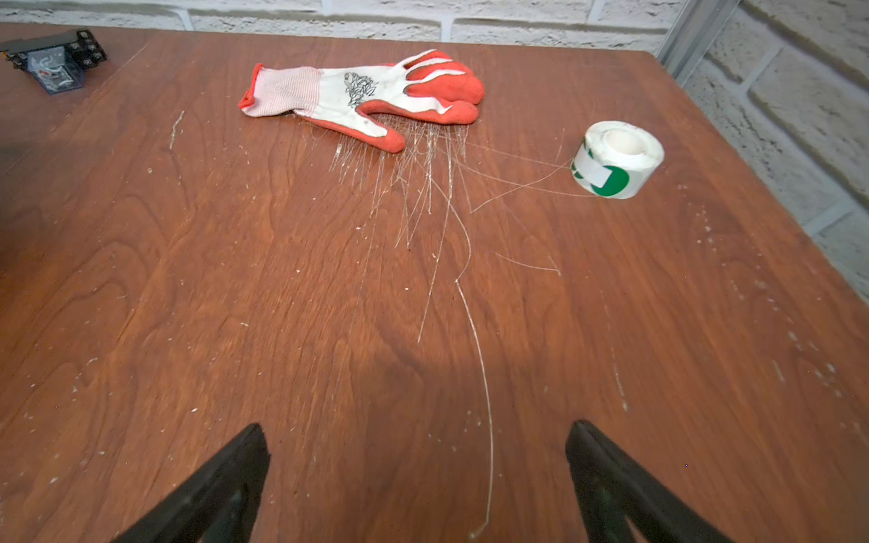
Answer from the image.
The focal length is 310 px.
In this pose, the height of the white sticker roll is 1.1 in.
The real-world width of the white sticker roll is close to 2.0 in.
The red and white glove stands 1.0 in high.
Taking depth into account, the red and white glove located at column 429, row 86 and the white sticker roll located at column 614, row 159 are 6.5 in apart.
